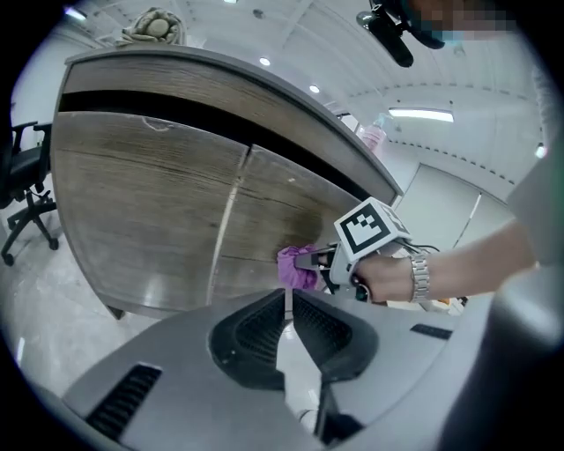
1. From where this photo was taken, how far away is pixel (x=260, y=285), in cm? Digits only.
31.6
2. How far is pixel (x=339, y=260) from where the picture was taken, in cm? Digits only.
16.4
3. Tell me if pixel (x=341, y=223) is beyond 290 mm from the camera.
no
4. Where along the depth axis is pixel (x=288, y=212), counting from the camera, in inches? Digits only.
9.0
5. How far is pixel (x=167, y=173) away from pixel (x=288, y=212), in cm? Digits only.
19.2
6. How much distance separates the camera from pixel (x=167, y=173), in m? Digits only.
0.135
